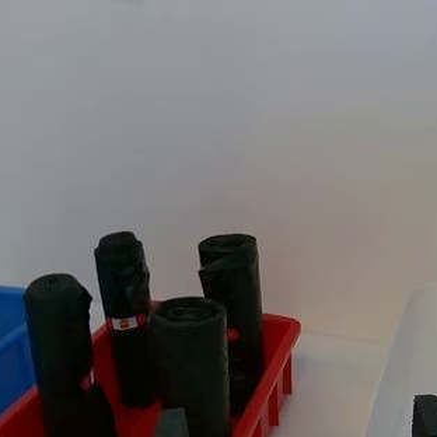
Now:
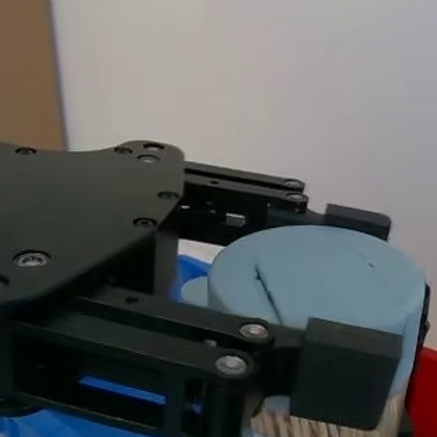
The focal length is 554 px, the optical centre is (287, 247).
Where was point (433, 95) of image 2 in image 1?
[135, 96]
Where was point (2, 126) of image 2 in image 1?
out of view
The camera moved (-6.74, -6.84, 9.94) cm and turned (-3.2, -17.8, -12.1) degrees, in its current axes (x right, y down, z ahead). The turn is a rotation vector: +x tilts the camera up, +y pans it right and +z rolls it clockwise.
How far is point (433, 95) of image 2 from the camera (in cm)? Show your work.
In image 1: (135, 96)
Lens distortion: small
With the camera's turn undone = (135, 96) rotated by (3.2, 17.8, 12.1) degrees = (346, 56)
Shift in x = 346 - 433 = -87 px
Pixels from centre = 346 - 287 = 59 px
Depth = (focal length * move right - pixels from centre * move ahead) / shift = (554 * (-6.74) - 59 * 9.94) / (-87) = (-3733.96 - 586.46) / (-87) = -4320.42 / (-87) = 49.7 cm
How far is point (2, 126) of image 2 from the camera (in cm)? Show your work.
In image 1: out of view, so can't triangulate
Depth: about 78.0 cm
